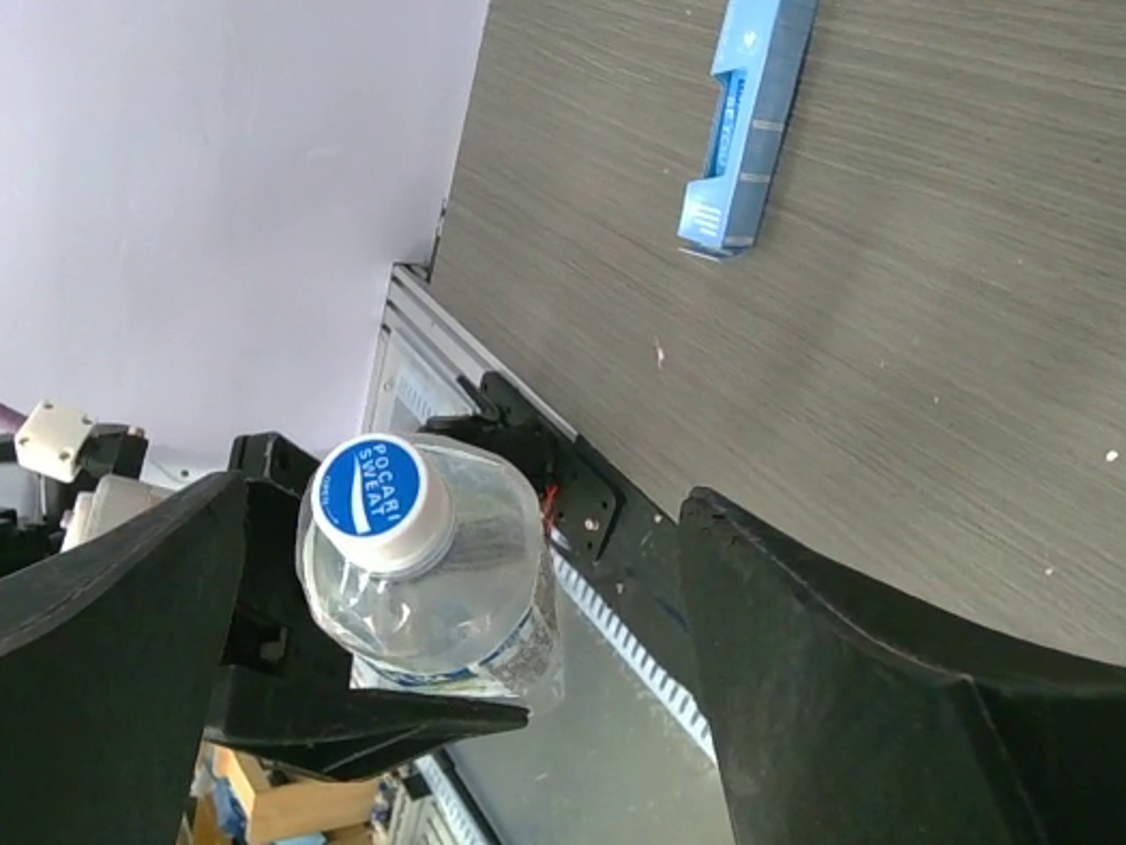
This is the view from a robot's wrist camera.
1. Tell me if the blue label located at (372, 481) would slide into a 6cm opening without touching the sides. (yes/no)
yes
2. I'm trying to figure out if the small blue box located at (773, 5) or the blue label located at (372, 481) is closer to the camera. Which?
The blue label sits closer.
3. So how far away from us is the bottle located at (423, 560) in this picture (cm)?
Estimated at 20.4cm.
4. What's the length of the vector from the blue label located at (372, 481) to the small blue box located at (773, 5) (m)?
0.395m
